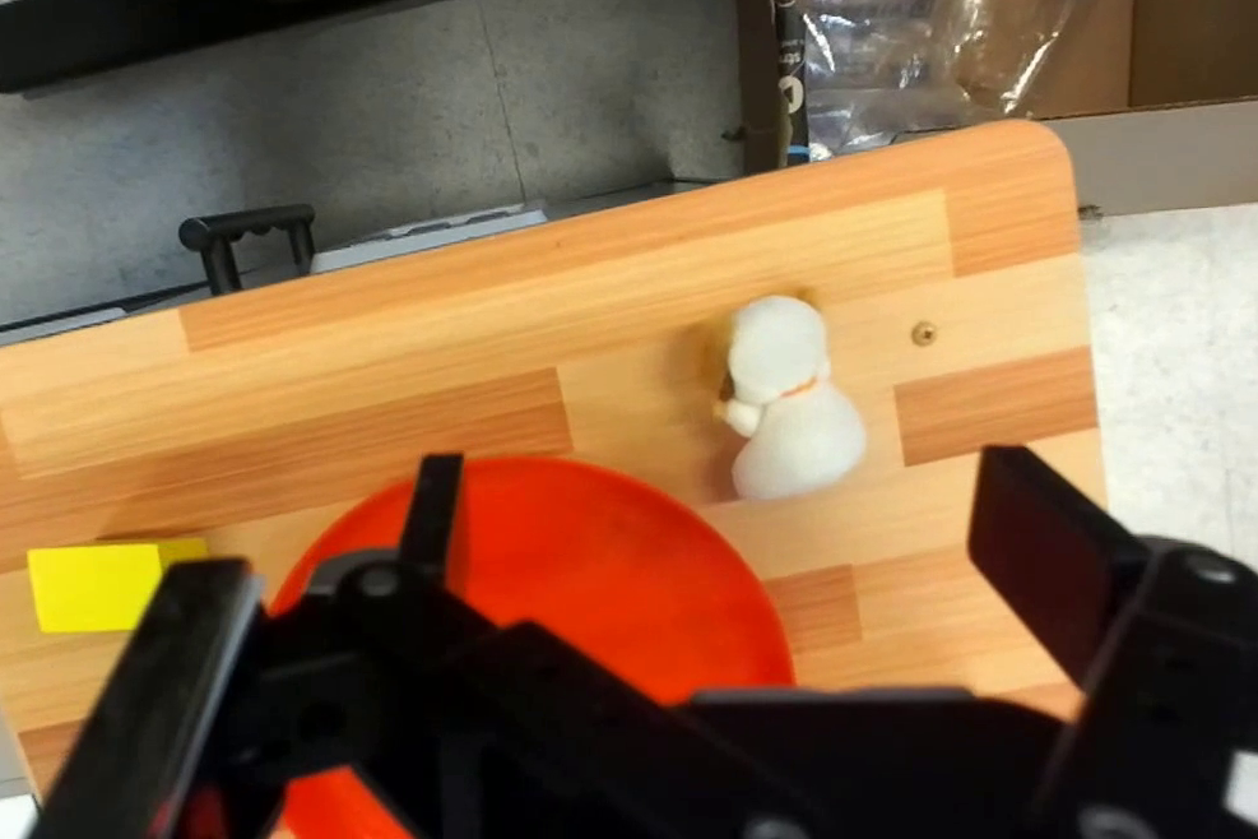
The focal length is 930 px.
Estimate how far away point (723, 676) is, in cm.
33.0
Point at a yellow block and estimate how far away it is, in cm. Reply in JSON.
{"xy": [92, 579], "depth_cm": 29.1}
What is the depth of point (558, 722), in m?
0.08
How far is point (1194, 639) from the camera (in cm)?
8.8
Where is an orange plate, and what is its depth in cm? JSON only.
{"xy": [592, 556], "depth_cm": 32.4}
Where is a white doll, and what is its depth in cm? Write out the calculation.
Location: (795, 420)
Opposite edges: (775, 296), (804, 492)
Size in pixels = sqrt((804 - 775)^2 + (492 - 296)^2) = 198 px
True size ≈ 6.1 cm
Depth = focal length * true size / size in pixels = 930 * 6.1 / 198 = 28.7 cm
